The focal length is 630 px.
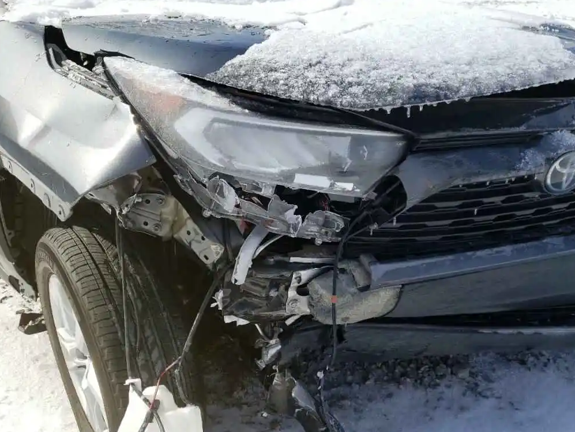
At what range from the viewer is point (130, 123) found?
1691 mm

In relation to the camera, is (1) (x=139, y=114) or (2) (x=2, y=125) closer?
(1) (x=139, y=114)

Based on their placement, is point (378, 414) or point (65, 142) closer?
point (65, 142)

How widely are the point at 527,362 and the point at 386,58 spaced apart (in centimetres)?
147

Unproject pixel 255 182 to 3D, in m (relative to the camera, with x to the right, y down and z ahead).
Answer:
(-0.08, -0.08, 1.59)

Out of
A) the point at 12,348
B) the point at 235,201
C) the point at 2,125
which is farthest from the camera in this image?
the point at 12,348

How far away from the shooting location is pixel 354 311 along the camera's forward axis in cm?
172

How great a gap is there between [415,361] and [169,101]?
1491 millimetres

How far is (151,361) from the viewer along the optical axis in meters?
1.77

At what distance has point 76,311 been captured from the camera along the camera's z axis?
188cm

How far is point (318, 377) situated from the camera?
1834 millimetres

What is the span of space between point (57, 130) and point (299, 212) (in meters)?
0.73

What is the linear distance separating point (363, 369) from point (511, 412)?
0.57 m

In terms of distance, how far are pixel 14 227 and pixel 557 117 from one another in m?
1.90

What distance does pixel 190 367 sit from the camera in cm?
185

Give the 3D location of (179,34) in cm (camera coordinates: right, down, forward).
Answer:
(-33, -55, 196)

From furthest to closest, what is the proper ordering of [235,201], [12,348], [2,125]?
[12,348]
[2,125]
[235,201]

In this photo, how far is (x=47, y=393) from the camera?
2.44 metres

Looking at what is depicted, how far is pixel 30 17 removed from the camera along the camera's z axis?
2203 millimetres

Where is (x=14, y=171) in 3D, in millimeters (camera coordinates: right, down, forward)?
(-844, -136, 1998)

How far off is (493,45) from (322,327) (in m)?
0.99

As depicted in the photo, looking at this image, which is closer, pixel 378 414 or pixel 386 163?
pixel 386 163

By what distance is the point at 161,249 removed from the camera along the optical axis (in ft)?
6.33
